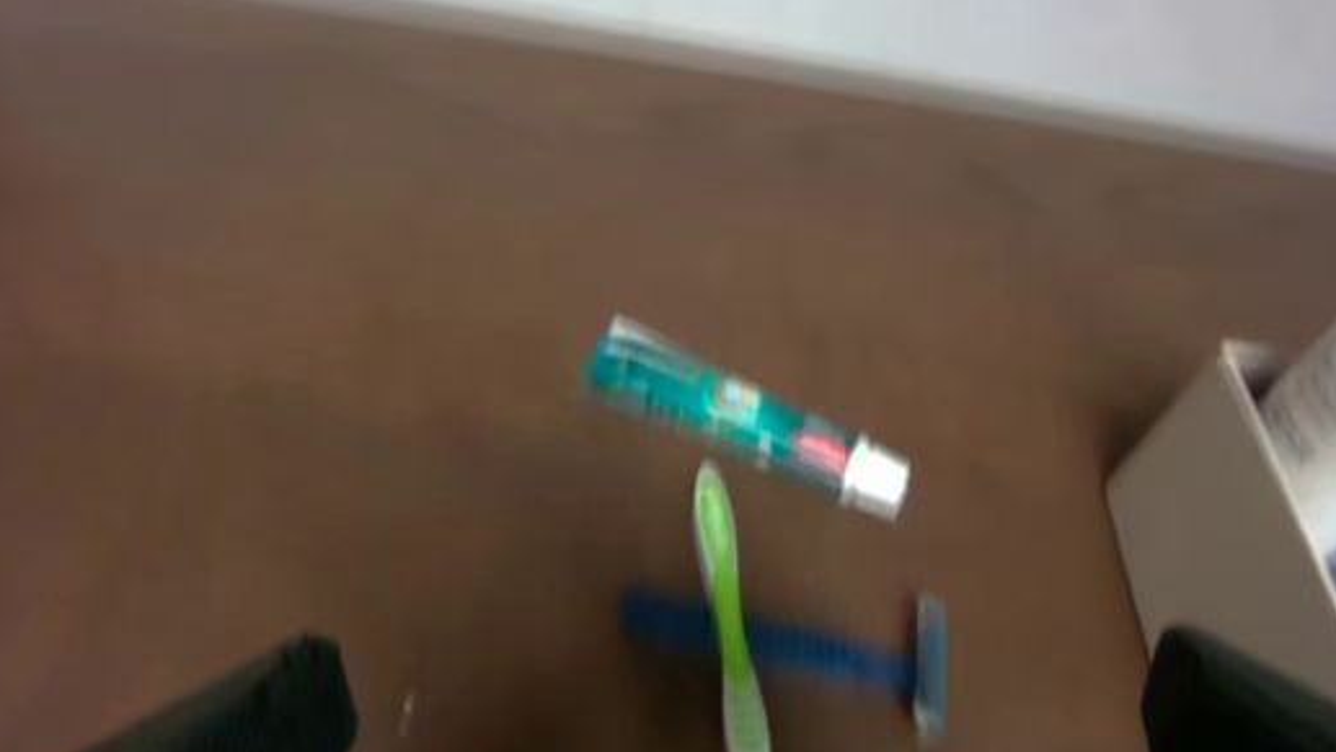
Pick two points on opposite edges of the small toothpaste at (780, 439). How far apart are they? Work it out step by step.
Physical size: about 14.8 cm
Edges: (596, 349), (902, 499)
Size in pixels = sqrt((902 - 596)^2 + (499 - 349)^2) = 341 px
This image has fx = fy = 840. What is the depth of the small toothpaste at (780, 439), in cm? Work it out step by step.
Depth = focal length * physical size / size in pixels = 840 * 14.8 / 341 = 36.5 cm
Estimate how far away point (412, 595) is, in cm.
29.0
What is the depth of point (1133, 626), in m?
0.322
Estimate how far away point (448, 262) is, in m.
0.409
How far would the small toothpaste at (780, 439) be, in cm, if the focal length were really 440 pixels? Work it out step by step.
Depth = focal length * physical size / size in pixels = 440 * 14.8 / 341 = 19.1 cm
